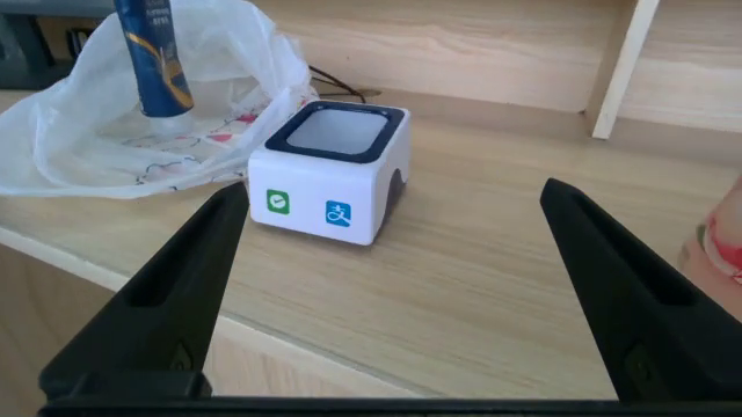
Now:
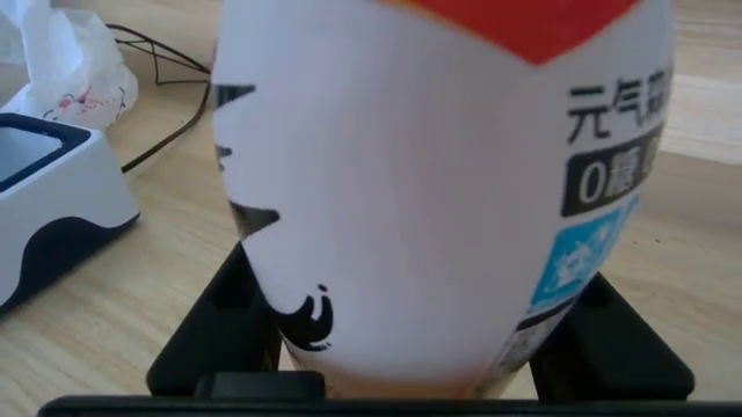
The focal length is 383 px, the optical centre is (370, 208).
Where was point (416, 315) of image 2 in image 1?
out of view
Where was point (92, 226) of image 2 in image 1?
[400, 179]
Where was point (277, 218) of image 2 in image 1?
out of view
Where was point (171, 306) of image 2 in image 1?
[483, 229]
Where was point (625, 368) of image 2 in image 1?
on the gripper
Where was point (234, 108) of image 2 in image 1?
out of view
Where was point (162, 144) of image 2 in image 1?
hidden
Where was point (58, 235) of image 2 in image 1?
[394, 182]
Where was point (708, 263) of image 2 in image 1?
out of view
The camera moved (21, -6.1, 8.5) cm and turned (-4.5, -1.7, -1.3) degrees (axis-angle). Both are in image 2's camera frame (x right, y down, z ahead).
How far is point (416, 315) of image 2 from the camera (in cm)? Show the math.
Same point in image 1: out of view, so can't triangulate
Depth by eye ≈ 6.3 cm
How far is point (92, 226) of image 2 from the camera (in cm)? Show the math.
Same point in image 1: (400, 179)
Lens distortion: small
Corrected for the turn = (400, 179) rotated by (4.5, 1.7, 1.3) degrees = (413, 149)
Parallax in x = 413 - 92 = 321 px
Pixels from centre = 413 - 370 = 43 px
Depth = (focal length * move right - pixels from centre * move ahead) / parallax = (383 * 21 - 43 * 8.5) / 321 = (8043 - 365.5) / 321 = 7677.5 / 321 = 23.9 cm
